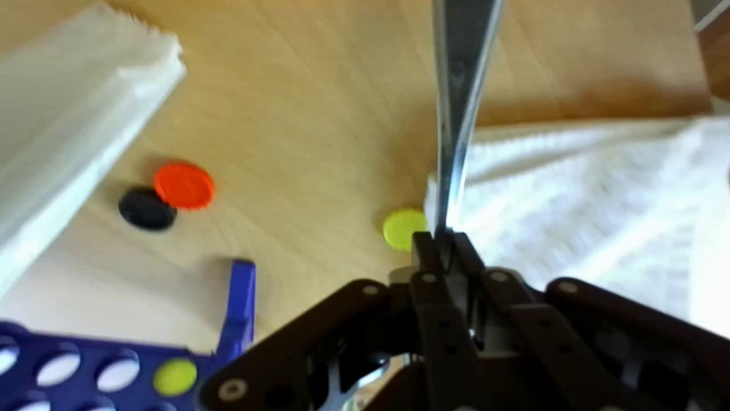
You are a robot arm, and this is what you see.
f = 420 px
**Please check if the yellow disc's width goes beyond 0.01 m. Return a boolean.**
True

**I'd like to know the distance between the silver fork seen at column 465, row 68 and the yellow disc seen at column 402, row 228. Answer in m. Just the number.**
0.141

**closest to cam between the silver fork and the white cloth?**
silver fork

